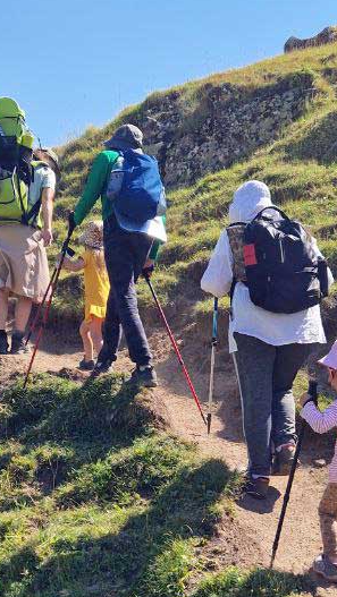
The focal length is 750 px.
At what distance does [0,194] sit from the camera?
9803mm

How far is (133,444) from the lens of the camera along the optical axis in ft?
28.3

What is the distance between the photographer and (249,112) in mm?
23411

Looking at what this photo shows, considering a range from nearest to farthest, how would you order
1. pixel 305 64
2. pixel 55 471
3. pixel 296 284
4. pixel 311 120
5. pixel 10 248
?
pixel 296 284 → pixel 55 471 → pixel 10 248 → pixel 311 120 → pixel 305 64

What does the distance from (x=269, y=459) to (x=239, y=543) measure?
3.30 feet

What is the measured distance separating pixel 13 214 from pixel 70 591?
516cm

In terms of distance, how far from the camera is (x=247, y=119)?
23.1m

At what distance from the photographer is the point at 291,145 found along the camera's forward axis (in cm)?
2014

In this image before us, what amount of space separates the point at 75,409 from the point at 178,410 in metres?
1.39

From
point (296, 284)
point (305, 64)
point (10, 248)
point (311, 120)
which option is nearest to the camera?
point (296, 284)

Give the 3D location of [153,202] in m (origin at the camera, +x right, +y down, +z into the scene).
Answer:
(-0.18, -1.08, 8.89)

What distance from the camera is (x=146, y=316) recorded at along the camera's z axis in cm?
1351

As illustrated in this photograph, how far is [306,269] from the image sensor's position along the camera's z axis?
730cm

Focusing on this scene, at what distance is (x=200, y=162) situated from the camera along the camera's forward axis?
889 inches

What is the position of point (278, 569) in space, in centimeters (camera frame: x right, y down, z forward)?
(97, 237, 632)

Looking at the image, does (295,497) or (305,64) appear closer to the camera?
(295,497)

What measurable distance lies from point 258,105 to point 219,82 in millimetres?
2483

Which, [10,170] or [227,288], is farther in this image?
[10,170]

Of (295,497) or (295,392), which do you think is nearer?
(295,497)

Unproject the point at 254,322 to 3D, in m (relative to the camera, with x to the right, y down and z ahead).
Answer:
(0.83, 0.25, 7.29)

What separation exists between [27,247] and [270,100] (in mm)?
15195

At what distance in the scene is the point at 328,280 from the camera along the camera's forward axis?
297 inches

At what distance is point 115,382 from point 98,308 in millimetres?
1388
